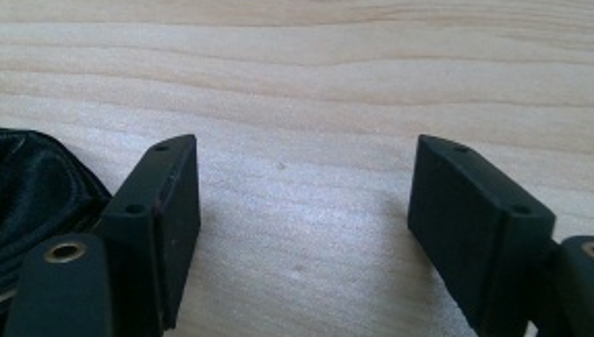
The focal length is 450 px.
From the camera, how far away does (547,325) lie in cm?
6.8

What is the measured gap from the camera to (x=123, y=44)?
13.2 centimetres

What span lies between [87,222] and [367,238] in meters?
0.065

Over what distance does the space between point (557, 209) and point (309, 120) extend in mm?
67

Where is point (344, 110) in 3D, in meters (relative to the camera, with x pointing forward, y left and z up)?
(0.126, -0.013, 0.016)

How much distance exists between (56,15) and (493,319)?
144 millimetres

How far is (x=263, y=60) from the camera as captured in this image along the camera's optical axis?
13.2cm

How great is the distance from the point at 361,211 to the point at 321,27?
62mm

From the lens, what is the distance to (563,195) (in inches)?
4.69

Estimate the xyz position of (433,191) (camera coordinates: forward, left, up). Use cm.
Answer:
(8.8, -2.6, -0.4)

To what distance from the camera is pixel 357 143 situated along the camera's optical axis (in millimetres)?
122

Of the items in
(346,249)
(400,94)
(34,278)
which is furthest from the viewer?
(400,94)

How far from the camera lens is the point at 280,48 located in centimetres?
13.5

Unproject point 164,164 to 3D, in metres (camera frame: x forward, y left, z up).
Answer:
(0.081, 0.024, 0.001)

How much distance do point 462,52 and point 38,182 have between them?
12.3cm

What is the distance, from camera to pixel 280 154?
11.9cm

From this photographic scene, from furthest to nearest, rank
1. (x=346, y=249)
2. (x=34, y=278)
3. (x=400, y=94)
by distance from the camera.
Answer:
(x=400, y=94) → (x=346, y=249) → (x=34, y=278)

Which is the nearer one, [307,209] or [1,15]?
[307,209]

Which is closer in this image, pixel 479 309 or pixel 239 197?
pixel 479 309

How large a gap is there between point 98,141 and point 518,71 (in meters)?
0.123

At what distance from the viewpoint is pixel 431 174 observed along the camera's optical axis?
89 mm

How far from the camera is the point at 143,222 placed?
65mm

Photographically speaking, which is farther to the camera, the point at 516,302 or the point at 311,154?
the point at 311,154
